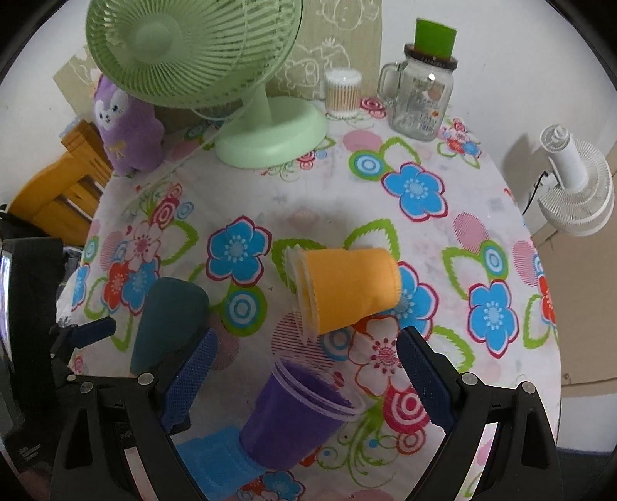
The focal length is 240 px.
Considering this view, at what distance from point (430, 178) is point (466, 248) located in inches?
4.12

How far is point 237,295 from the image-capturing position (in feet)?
0.75

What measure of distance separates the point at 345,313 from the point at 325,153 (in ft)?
0.74

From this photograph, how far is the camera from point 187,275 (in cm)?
24.2

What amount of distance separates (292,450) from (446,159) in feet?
1.26

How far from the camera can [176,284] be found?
192 millimetres

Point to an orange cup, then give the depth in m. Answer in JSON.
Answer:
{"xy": [347, 289], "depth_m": 0.159}

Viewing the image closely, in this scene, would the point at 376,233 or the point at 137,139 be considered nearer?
the point at 376,233

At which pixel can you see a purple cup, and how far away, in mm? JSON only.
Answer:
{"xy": [297, 416], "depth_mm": 125}

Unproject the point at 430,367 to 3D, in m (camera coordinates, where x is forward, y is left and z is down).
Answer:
(0.077, -0.049, 0.041)

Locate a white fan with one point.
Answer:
(574,185)

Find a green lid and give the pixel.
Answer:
[435, 39]

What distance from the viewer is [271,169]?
0.29m

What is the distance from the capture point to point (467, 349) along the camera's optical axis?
18.3cm

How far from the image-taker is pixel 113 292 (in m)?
0.24

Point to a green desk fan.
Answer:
(201, 58)

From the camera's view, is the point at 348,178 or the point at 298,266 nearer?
the point at 298,266

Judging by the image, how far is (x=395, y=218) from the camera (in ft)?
0.81

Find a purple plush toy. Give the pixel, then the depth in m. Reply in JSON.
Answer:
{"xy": [127, 123], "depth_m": 0.241}

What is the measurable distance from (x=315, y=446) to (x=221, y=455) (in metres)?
0.07

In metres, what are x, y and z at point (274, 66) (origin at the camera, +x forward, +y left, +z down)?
(0.150, 0.027, -0.170)

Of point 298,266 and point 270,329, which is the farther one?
point 270,329

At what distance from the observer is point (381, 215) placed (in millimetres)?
248
